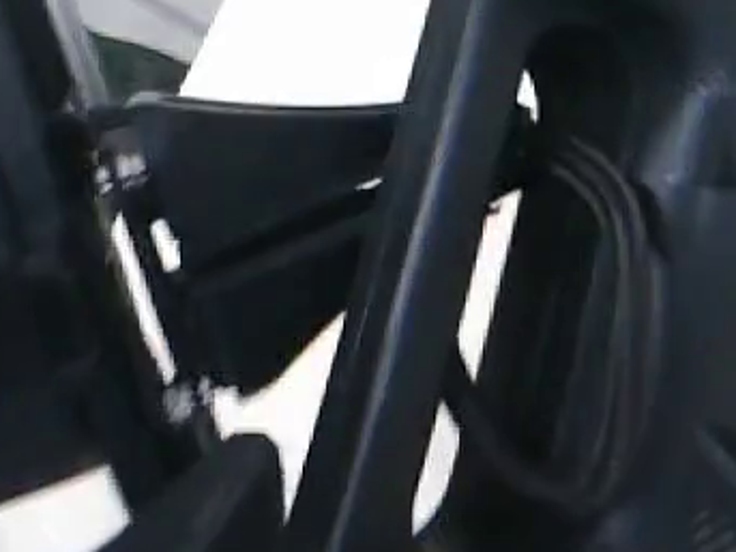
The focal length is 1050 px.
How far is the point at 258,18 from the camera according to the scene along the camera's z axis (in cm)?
62.2

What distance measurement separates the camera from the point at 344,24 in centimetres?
56.3

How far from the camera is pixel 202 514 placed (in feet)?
0.314

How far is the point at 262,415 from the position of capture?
0.517m

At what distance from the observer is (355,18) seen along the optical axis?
1.828 feet

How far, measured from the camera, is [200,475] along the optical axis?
0.105 m
